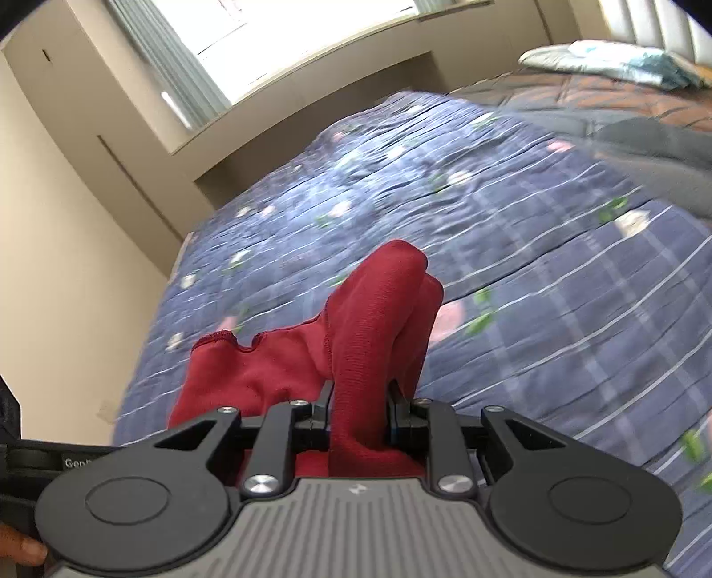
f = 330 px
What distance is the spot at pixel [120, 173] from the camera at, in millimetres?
The estimated depth of the spot at pixel [120, 173] from the camera is 1324mm.
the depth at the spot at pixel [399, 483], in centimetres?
Relative to the camera, the spot at pixel [399, 483] sits at a depth of 5.8cm.
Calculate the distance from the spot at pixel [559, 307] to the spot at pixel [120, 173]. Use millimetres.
distance from the spot at pixel [559, 307] to the spot at pixel [120, 173] is roughly 1957mm
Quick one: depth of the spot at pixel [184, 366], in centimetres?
Looking through the camera, the spot at pixel [184, 366] is about 50.6cm away.
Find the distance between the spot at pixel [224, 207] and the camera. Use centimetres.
The camera sees the spot at pixel [224, 207] at a depth of 110.3cm.
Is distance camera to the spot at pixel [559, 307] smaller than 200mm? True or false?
false
